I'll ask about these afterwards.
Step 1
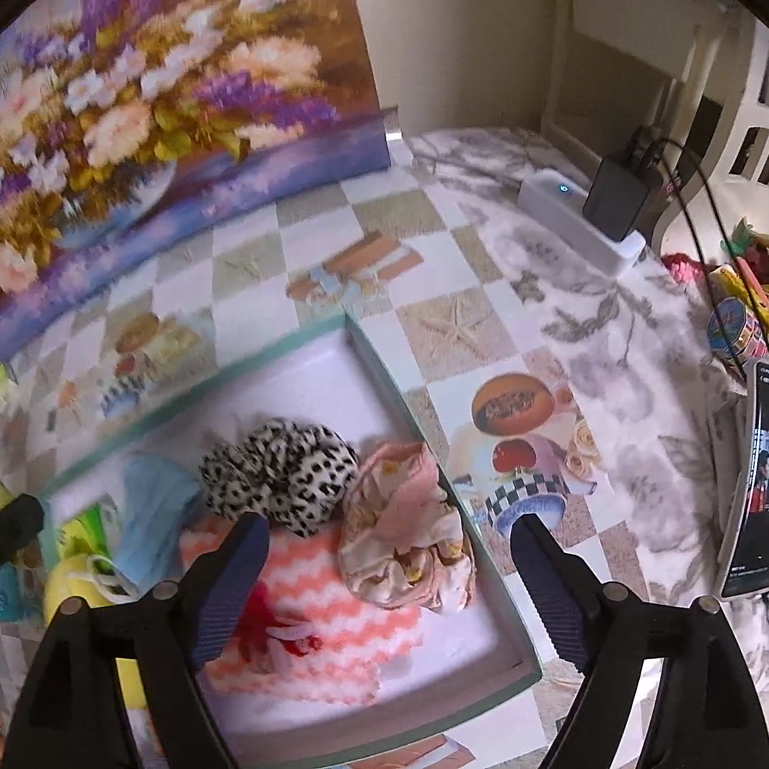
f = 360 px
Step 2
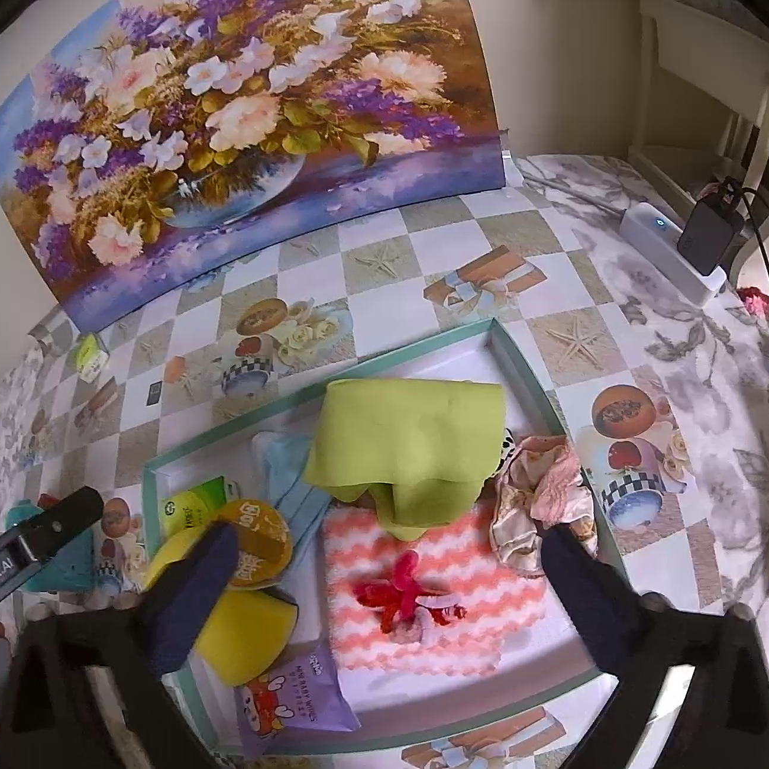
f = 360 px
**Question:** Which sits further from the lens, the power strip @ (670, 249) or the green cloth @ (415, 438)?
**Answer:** power strip

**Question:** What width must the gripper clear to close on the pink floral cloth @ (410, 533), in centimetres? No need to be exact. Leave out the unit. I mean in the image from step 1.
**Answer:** 6

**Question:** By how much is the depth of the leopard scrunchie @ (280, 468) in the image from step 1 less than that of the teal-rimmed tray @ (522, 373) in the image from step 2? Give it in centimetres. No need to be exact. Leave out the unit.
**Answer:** 5

